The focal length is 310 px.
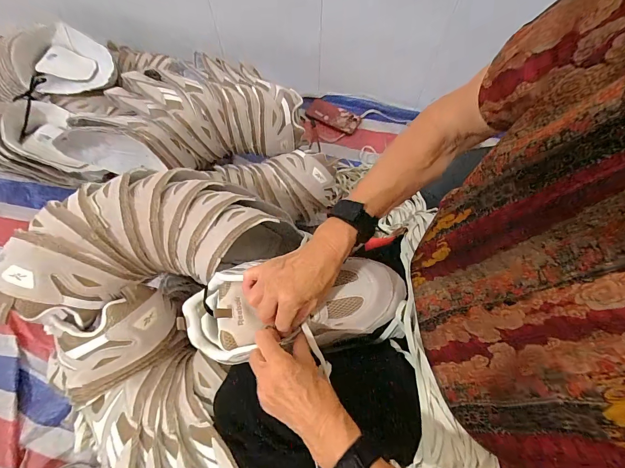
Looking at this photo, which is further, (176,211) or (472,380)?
(176,211)

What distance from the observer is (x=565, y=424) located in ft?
0.64

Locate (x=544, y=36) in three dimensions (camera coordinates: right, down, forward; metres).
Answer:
(0.162, -0.138, 0.219)

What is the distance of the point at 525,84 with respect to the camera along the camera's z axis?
238mm

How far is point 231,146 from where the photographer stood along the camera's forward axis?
0.68m

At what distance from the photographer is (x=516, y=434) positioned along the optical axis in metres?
0.24

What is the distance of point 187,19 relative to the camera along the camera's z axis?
0.92 meters

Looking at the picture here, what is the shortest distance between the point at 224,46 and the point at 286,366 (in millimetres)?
1104

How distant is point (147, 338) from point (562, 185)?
0.48m

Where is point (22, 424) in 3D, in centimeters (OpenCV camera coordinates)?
(-57.0, 37.5, 61.5)

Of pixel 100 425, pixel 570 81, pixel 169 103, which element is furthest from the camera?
pixel 169 103

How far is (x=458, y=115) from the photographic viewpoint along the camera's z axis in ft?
1.03

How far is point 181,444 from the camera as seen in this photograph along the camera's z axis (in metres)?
0.41

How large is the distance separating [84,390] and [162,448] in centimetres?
12.4

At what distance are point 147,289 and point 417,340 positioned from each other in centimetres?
37.9

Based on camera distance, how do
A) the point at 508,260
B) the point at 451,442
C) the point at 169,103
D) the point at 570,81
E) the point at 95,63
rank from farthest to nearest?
the point at 95,63 → the point at 169,103 → the point at 451,442 → the point at 508,260 → the point at 570,81

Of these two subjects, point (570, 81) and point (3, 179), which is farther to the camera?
point (3, 179)

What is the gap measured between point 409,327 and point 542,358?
0.620ft

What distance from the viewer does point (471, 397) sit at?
29.4 cm

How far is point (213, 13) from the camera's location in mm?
897

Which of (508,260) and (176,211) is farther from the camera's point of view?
(176,211)

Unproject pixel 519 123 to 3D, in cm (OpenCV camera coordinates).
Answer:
(15.5, -8.3, 23.4)

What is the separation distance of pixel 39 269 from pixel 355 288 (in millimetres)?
365
